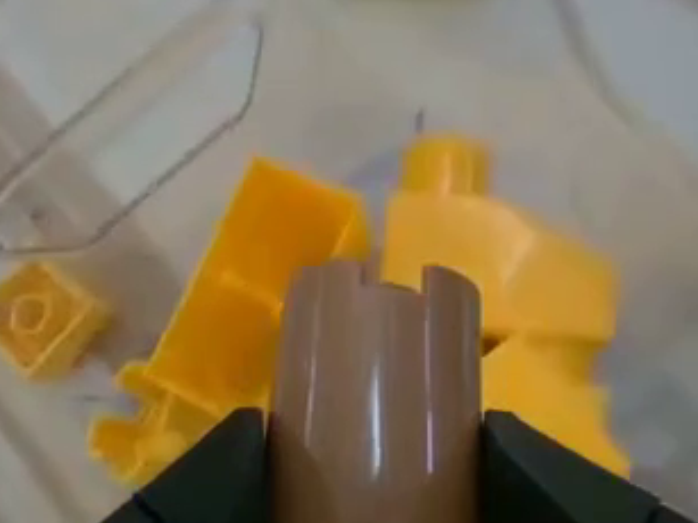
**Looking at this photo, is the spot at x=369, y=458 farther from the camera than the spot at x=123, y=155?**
no

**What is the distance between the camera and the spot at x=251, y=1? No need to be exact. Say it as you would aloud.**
twenty-seven centimetres

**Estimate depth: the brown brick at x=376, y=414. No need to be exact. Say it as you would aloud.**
nine centimetres

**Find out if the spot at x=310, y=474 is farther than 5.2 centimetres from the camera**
yes

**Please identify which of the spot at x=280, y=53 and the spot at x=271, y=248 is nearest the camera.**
the spot at x=271, y=248

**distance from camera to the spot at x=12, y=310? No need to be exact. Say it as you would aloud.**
twenty-three centimetres

